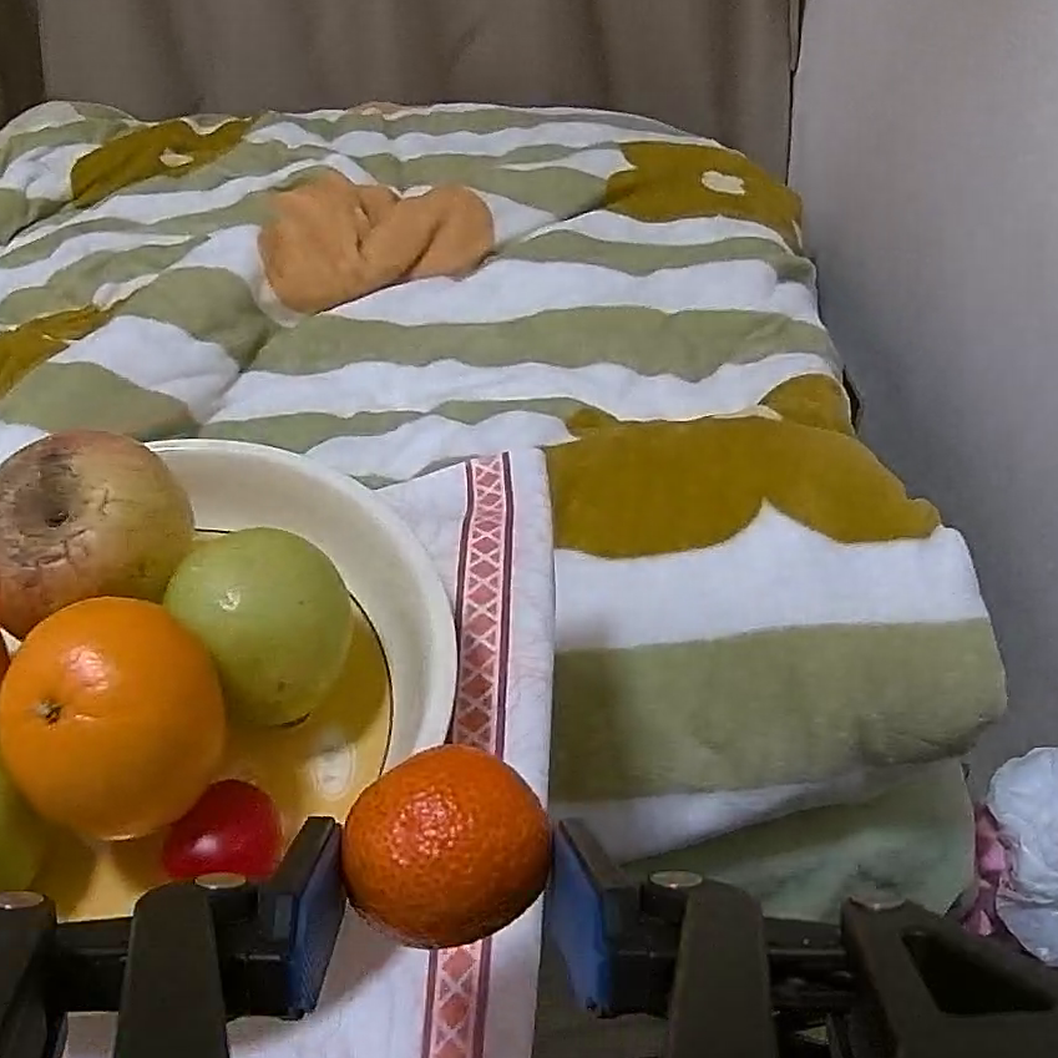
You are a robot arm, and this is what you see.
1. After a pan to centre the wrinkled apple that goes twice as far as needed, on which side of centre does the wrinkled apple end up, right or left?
right
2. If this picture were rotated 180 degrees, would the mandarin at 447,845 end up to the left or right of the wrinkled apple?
left
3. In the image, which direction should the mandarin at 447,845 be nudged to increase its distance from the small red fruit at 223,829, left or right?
right
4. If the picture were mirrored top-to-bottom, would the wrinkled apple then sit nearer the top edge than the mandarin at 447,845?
no
